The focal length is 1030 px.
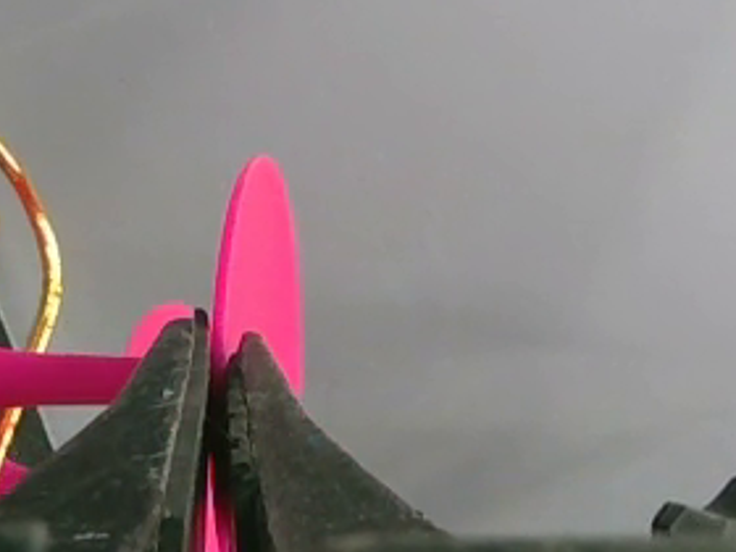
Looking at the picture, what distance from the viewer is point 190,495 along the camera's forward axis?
0.274 feet

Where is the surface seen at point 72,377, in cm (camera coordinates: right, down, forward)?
(-4.3, 1.5, 14.7)

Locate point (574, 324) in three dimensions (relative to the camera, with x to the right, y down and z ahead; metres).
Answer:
(0.144, 0.033, 0.760)

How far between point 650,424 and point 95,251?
437 mm

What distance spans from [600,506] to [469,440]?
0.341 ft

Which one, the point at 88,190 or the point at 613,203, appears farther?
the point at 88,190

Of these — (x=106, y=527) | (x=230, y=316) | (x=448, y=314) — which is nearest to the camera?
(x=106, y=527)

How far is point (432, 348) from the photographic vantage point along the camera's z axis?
78.5 cm

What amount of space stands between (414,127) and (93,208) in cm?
26.4

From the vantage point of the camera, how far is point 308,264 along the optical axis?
785 mm

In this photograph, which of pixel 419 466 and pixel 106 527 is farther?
pixel 419 466

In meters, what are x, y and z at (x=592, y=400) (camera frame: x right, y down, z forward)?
(0.158, 0.088, 0.772)

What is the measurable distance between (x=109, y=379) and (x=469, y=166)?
2.011 ft

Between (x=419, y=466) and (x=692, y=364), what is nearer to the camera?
(x=692, y=364)

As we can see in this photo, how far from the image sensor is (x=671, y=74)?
0.704m

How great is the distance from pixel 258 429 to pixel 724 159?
2.186ft

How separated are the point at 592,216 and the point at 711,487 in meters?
0.210

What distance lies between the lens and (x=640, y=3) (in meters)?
0.695

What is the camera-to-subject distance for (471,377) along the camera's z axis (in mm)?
785

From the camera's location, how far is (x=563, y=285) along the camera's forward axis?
75.4 centimetres

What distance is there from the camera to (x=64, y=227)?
2.663 ft

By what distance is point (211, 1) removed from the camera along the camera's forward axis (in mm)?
745

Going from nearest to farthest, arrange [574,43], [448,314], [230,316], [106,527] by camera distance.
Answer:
[106,527]
[230,316]
[574,43]
[448,314]
